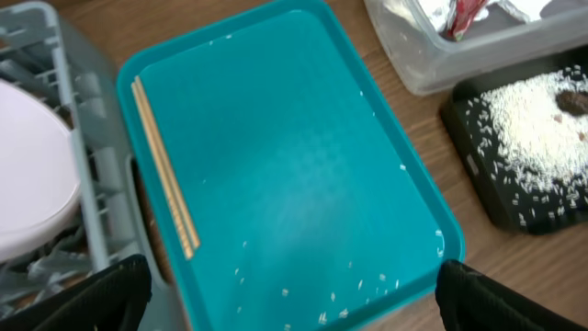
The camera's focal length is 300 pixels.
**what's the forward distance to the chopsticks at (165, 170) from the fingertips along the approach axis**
24.6 cm.

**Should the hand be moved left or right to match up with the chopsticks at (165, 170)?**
Left.

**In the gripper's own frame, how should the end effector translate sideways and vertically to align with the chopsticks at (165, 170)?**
15.4 cm to the left and 8.9 cm down.

